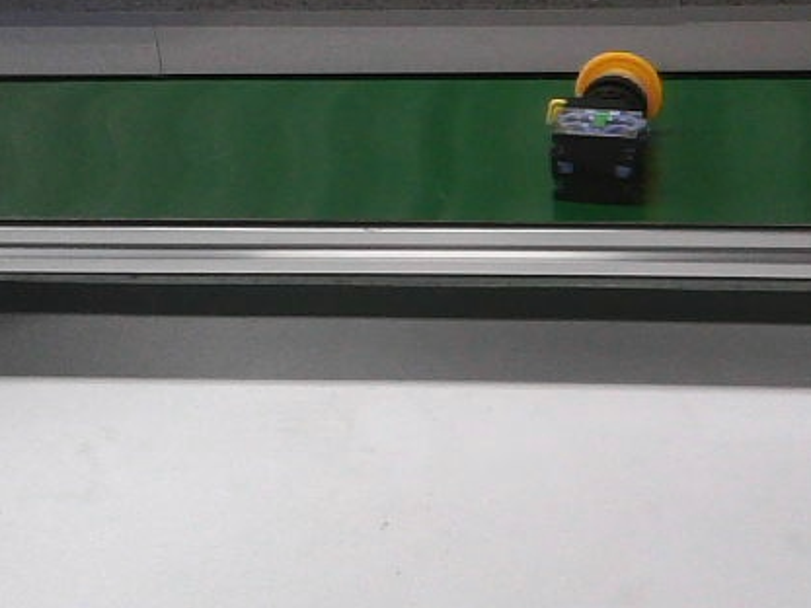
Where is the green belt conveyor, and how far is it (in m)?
(441, 178), 0.391 m
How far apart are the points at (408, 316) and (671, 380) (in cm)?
11.9
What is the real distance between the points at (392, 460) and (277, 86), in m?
0.220
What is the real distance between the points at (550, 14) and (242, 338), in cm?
35.6
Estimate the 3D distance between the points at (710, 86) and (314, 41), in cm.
33.3
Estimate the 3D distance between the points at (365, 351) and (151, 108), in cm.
17.0
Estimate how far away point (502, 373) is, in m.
0.385
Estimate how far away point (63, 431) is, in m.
0.354
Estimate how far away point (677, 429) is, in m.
0.352
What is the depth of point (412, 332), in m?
0.410
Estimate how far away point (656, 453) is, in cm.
34.1
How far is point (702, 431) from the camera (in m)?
0.351
